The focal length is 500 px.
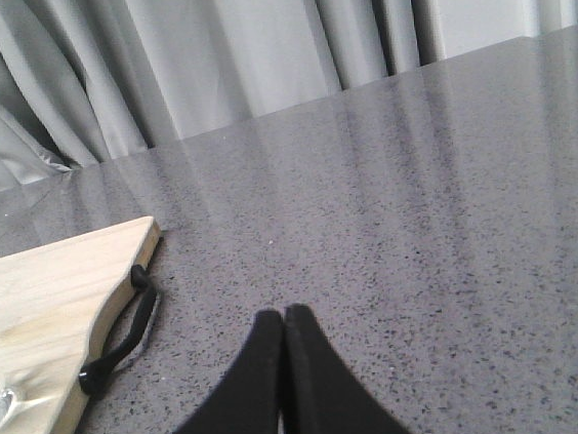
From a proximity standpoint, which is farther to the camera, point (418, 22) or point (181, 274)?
point (418, 22)

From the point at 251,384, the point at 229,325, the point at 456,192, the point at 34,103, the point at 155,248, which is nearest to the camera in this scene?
the point at 251,384

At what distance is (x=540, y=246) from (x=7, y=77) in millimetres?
694

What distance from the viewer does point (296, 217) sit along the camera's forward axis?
38.4 centimetres

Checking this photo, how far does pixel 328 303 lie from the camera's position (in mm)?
272

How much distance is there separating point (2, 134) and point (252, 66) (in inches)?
14.43

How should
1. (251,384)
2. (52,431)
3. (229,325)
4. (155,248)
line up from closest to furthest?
(251,384) → (52,431) → (229,325) → (155,248)

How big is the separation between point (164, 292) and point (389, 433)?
0.937 feet

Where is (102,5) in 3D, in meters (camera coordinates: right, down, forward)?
(-0.248, -0.282, 0.670)

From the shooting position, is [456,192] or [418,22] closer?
[456,192]

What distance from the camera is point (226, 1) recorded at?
663 millimetres

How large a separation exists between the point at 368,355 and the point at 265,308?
0.250 feet

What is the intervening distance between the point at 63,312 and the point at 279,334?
25.9cm

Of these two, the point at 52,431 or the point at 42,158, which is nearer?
the point at 52,431

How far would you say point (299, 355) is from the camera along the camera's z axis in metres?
0.091

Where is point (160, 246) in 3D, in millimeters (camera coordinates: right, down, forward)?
(-104, 24, 407)

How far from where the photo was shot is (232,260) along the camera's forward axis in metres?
0.351

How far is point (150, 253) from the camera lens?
1.268 ft

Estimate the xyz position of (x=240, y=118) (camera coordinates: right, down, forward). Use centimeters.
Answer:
(-7.1, -14.4, 73.3)

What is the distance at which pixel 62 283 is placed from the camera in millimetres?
354

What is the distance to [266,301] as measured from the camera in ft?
0.956

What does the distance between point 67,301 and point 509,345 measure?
26.2 cm

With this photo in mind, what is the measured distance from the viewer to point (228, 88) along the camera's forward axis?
2.339 ft
